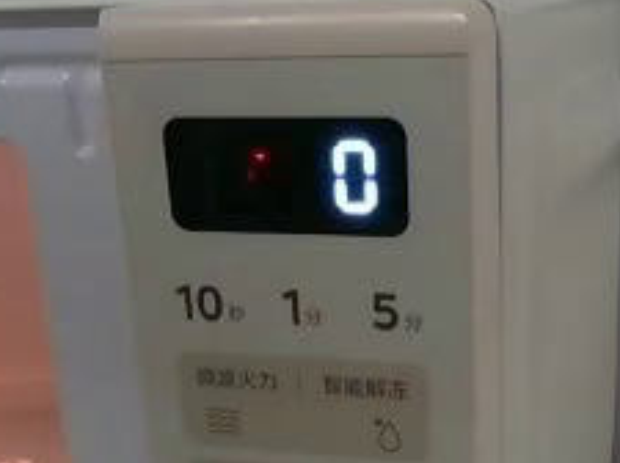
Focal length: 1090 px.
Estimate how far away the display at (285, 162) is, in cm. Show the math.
Actual size ≈ 2.3 cm
Opposite edges: (285, 119), (285, 232)
Size in pixels = 232 − 119 = 113 px
Distance from the camera = focal length × actual size ÷ size in pixels = 1090 × 2.3 ÷ 113 = 22.2 cm
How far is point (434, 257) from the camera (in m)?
0.221
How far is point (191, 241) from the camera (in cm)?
23.4
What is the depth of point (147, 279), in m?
0.240
